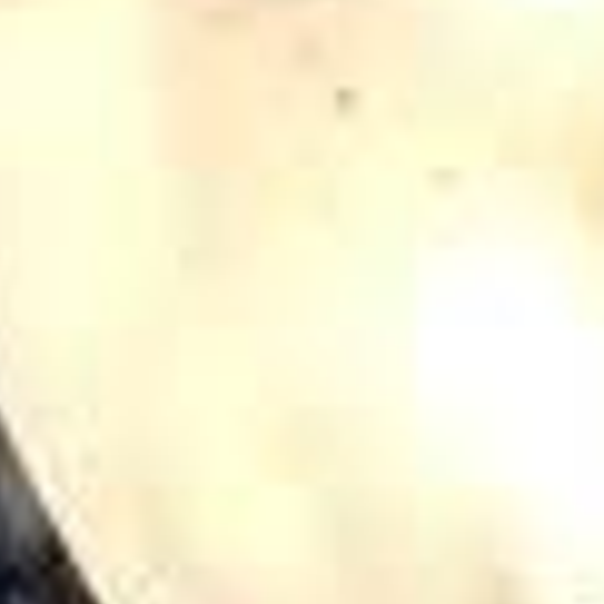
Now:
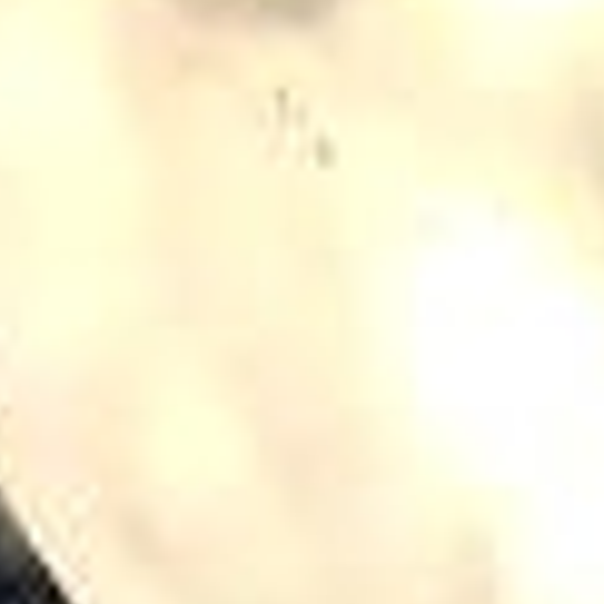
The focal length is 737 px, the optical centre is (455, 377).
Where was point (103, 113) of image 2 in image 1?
[138, 71]
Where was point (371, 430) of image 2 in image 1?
[381, 385]
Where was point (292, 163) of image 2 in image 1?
[317, 123]
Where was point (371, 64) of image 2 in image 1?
[397, 28]
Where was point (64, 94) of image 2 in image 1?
[101, 52]
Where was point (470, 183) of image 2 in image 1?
[486, 142]
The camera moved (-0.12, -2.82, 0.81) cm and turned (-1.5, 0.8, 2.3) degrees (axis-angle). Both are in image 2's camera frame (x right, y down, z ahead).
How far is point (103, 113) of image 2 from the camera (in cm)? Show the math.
Same point in image 1: (138, 71)
Lens distortion: too large to triangulate
Depth by eye ≈ 31.2 cm
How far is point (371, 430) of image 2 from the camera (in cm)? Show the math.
Same point in image 1: (381, 385)
Lens distortion: small
Without the rotation = (381, 385) rotated by (1.5, -0.8, -2.3) degrees = (371, 369)
Disparity in y = 369 − 430 = -61 px
Pixels from centre = 369 − 377 = -8 px
Depth = (focal length × move down − pixels from centre × move ahead) ÷ disparity = (737 × (-2.82) − (-8) × 0.81) ÷ (-61) = (-2078.34 − (-6.48)) ÷ (-61) = -2071.86 ÷ (-61) = 34.0 cm
